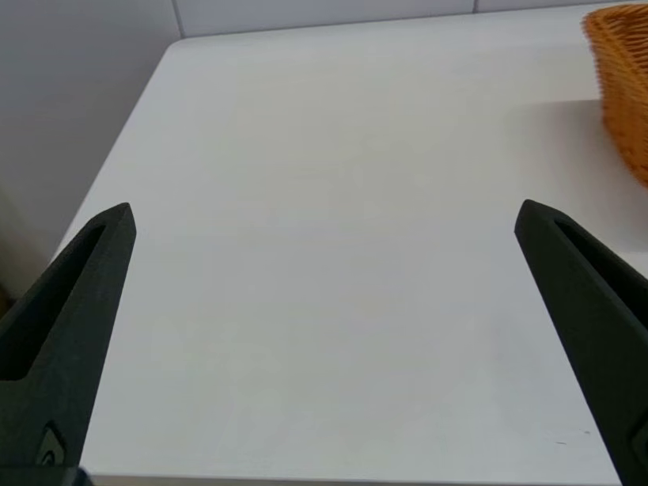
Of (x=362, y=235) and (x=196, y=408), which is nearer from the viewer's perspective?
(x=196, y=408)

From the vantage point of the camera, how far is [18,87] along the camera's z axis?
28.49 inches

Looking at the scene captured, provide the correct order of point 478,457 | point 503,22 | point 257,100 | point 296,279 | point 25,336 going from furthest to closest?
1. point 503,22
2. point 257,100
3. point 296,279
4. point 478,457
5. point 25,336

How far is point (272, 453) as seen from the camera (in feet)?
0.943

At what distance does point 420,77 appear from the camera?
567 millimetres

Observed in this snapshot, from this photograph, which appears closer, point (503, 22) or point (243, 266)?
point (243, 266)

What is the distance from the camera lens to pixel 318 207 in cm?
42.9

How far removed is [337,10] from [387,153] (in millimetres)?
296

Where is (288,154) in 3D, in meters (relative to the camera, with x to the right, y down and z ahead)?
(-0.034, -0.084, 0.482)

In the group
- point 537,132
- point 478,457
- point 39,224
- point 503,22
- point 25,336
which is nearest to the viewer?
point 25,336

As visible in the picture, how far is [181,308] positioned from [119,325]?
45 mm

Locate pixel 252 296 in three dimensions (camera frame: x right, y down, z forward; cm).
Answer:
(-5.2, 3.8, 36.6)

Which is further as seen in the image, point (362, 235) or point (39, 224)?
point (39, 224)

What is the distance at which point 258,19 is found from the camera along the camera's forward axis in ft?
2.194

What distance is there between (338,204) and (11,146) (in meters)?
0.651

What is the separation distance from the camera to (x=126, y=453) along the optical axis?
28.9cm

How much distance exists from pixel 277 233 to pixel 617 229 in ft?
0.846

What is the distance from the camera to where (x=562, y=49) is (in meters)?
0.595

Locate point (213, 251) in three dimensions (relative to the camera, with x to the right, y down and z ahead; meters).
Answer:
(-0.088, 0.006, 0.399)

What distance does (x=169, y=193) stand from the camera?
45.1 cm

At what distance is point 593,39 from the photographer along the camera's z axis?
1.395ft

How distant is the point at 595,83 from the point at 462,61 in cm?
13.9

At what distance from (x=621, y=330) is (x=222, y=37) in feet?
2.219
